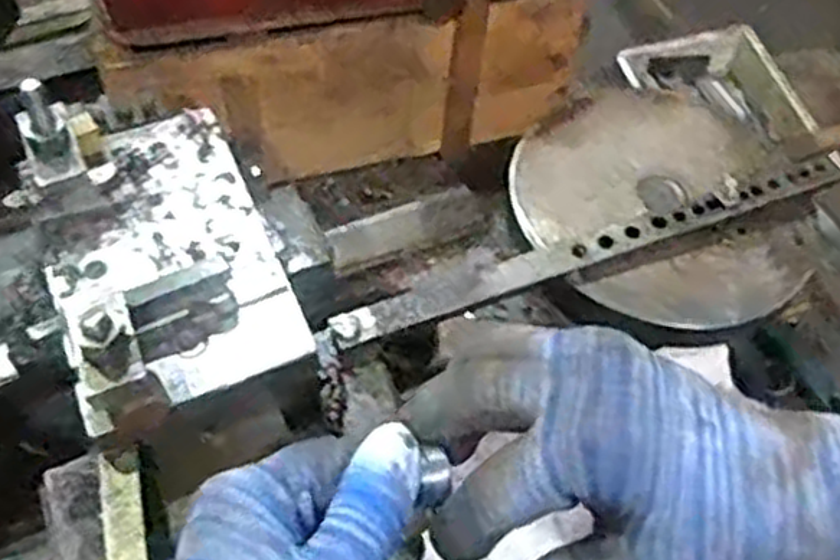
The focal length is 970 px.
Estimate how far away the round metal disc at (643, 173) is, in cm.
61.2
